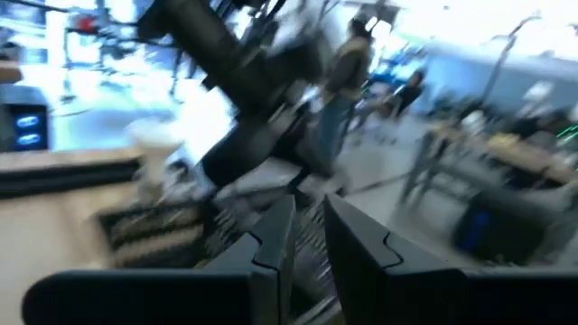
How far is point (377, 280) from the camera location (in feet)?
0.210

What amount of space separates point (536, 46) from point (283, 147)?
4422 mm

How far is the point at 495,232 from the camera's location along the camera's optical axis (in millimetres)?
2190

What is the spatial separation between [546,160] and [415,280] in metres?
2.819

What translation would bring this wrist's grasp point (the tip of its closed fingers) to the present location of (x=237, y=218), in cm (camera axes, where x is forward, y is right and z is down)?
(16.6, -5.7, 3.5)

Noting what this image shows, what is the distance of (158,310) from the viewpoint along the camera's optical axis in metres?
0.035

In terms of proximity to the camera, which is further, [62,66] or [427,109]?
[427,109]

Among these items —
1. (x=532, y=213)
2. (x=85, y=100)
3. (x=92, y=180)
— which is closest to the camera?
(x=92, y=180)

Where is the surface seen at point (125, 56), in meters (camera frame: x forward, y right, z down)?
(3.974, -2.189, -1.420)

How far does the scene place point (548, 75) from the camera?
10.705 ft

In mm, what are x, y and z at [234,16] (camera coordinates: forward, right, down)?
(248, -45, -122)

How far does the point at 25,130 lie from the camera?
172.2 cm

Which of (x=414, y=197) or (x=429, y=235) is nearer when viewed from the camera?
(x=429, y=235)

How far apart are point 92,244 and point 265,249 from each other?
1.589 ft

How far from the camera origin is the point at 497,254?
219.1 cm

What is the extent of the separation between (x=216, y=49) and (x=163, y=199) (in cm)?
34.9

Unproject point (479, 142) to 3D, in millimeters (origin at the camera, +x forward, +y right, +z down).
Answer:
(2341, 1535, -150)

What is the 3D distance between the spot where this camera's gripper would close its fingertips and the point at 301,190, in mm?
201

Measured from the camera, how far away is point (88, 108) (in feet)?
10.192

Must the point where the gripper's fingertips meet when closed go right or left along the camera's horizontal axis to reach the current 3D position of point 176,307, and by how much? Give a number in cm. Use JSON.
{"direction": "left", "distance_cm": 2.4}

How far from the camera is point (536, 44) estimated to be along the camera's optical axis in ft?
11.027

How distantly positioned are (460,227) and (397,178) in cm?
125.4

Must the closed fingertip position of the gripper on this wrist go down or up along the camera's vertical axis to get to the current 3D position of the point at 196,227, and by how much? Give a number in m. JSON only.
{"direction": "down", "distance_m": 0.046}

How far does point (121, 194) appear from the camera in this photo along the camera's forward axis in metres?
0.572

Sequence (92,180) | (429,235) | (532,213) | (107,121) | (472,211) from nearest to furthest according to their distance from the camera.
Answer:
(92,180)
(532,213)
(472,211)
(429,235)
(107,121)

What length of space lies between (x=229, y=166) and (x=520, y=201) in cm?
266.0

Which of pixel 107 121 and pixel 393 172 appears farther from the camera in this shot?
pixel 393 172
